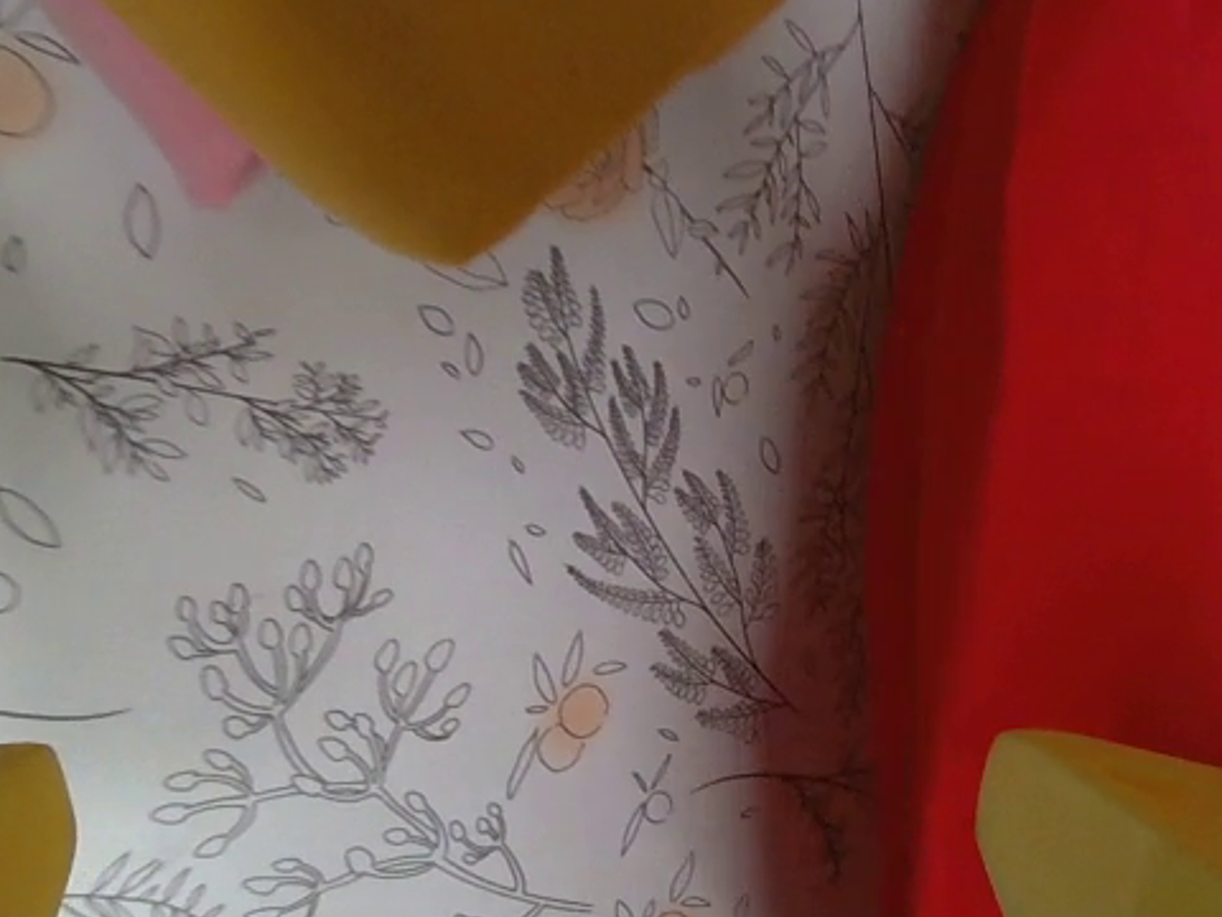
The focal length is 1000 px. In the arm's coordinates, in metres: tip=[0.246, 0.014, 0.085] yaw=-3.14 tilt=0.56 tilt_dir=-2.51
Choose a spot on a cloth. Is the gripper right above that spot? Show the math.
Cloth: at (431, 3)
Spot straight below the gripper: (310, 582)
Gap right in the image: about 0.001 m
Gap up in the image: about 0.075 m
Image right, in the arm's axes = (cos(yaw), sin(yaw)) = (cos(-3.14), sin(-3.14)) = (-1.000, -0.002)
Image up, in the arm's axes = (-sin(yaw), cos(yaw)) = (0.002, -1.000)
Move = gap right * image right + gap up * image up = 0.001 * (-1.000, -0.002) + 0.075 * (0.002, -1.000) = (-0.001, -0.075) m
Target = tip + move = (0.246, 0.014) + (-0.001, -0.075) = (0.245, -0.061) m
Distance to move = sqrt((-0.001)^2 + (-0.075)^2) = 0.075 m
Lined up (within 0.02 m)? 0.075 >= 0.02, so no
